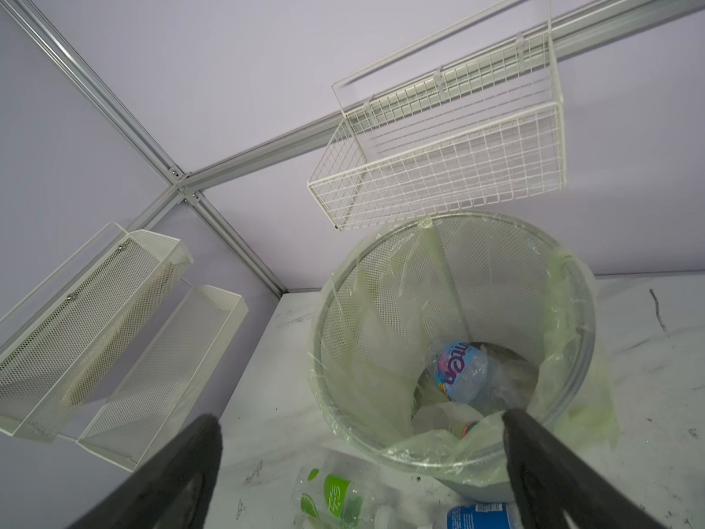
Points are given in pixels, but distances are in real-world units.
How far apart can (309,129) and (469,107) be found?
0.791ft

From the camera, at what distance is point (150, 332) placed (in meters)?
0.643

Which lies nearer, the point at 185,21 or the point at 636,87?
the point at 636,87

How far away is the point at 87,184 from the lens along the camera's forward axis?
1.911 ft

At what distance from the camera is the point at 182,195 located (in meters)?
0.708

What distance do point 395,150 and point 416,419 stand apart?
404mm

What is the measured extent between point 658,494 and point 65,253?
93.3 centimetres

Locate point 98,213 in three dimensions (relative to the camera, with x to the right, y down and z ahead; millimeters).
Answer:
(-499, -95, 593)

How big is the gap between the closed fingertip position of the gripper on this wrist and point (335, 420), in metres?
0.185

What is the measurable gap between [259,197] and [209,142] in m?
0.141

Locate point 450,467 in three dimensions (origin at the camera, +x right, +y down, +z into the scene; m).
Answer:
(0.068, 0.131, 0.207)

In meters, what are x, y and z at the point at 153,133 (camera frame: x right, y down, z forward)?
(-0.426, -0.264, 0.638)

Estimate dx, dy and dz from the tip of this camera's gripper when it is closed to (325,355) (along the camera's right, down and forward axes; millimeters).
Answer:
(-30, 45, 233)

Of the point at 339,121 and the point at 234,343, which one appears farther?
the point at 234,343

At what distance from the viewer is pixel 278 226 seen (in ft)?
2.412

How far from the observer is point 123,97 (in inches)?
23.29

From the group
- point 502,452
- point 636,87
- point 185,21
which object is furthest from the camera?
point 185,21

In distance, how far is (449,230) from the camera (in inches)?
15.02

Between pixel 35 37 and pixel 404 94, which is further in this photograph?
pixel 35 37

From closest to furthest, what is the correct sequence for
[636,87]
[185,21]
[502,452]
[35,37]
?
[502,452] → [636,87] → [185,21] → [35,37]

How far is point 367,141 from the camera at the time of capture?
1.552 ft

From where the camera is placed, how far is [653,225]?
17.10 inches

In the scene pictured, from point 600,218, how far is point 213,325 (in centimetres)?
77.1

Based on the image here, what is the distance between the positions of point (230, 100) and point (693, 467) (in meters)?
0.789

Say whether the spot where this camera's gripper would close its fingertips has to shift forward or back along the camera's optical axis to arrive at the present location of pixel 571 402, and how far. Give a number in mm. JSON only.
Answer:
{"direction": "forward", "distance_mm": 125}

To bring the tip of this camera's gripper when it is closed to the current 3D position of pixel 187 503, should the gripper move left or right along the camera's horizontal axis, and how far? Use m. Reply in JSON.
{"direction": "left", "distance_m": 0.046}

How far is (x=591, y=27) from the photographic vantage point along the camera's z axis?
0.298 metres
